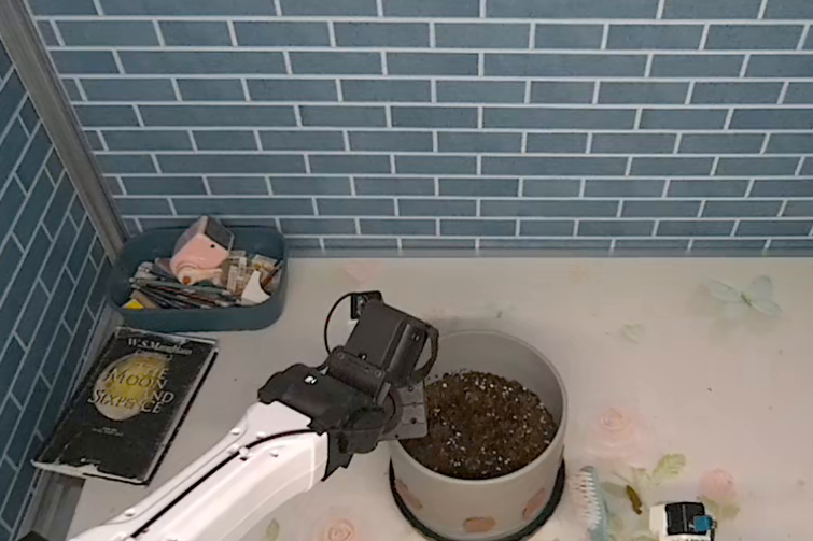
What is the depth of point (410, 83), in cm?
103.5
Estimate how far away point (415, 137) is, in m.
1.103
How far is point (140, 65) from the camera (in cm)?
101.7
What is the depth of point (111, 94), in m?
1.048
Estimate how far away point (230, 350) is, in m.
1.117
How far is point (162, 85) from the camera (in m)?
1.043
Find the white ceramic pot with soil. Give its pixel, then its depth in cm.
(492, 461), 88.5 cm
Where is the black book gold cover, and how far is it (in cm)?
(124, 417), 101.9 cm
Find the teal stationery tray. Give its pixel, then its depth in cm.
(169, 281), 114.8 cm
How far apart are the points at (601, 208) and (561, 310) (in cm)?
17.4
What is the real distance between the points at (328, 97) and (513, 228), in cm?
35.1
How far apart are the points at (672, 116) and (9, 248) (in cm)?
86.1
